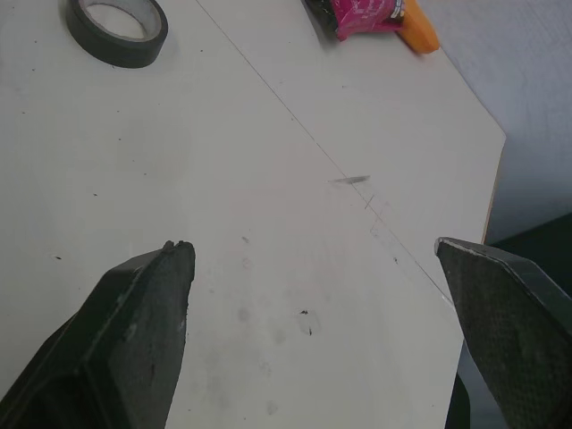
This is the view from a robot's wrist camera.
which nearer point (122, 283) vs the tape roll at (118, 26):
point (122, 283)
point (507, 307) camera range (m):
0.071
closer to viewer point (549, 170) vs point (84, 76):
point (84, 76)
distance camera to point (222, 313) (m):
0.181
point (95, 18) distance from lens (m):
0.203
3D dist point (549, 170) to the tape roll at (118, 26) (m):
0.655
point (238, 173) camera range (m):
0.222
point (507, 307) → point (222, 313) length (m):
0.138
